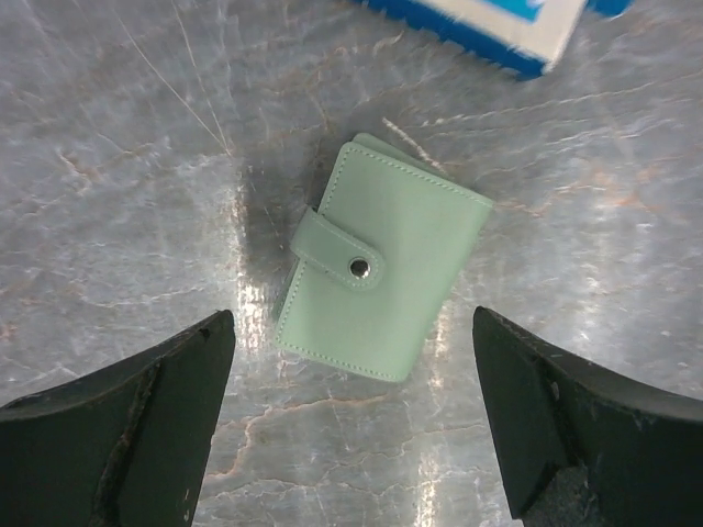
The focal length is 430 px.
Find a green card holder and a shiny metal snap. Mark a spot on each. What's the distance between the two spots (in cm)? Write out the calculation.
Green card holder: at (381, 251), depth: about 20.7 cm
Shiny metal snap: at (359, 268), depth: about 20.2 cm
Offset across the image: about 1.3 cm
Depth offset = 20.7 - 20.2 = 0.5 cm
Straight-line distance = sqrt(offset across the image^2 + depth offset^2) = sqrt(1.3^2 + 0.5^2) = 1.4 cm
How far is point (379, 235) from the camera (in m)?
0.20
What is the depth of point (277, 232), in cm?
21.4
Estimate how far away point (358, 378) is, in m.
0.24
